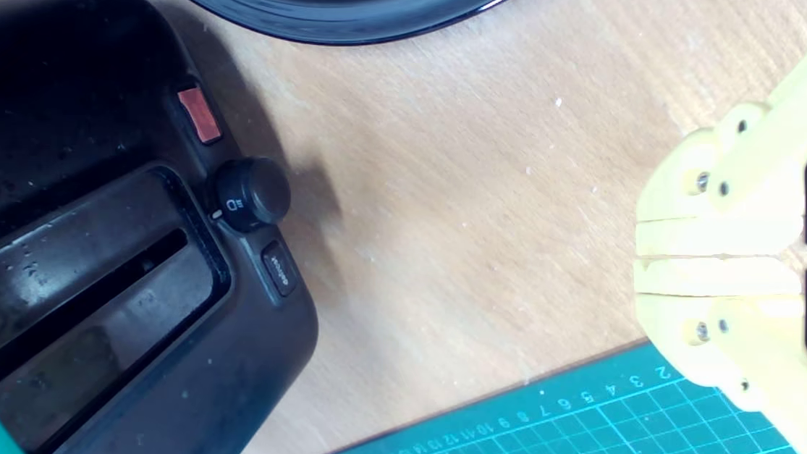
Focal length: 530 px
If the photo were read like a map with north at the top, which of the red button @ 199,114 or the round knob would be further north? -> the red button
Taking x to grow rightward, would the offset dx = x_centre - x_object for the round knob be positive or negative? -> positive
